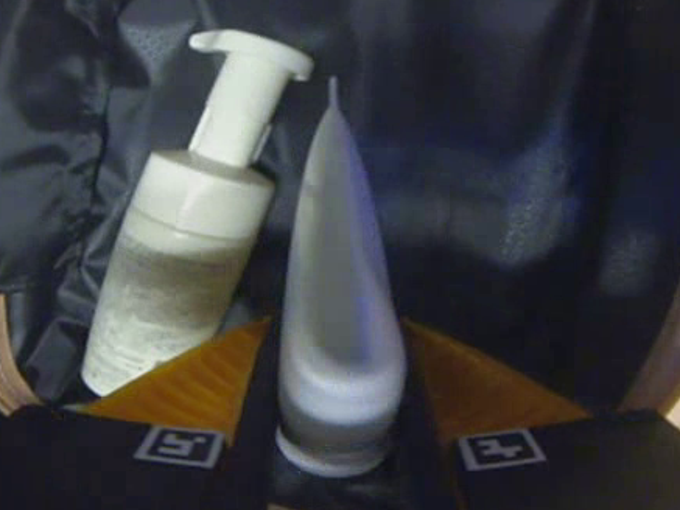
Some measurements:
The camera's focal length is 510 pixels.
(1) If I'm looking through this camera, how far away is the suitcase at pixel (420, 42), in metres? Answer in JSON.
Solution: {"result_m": 0.152}
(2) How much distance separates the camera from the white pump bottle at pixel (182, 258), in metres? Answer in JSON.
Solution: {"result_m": 0.156}
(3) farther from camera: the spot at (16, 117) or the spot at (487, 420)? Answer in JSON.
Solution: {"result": "spot at (16, 117)"}
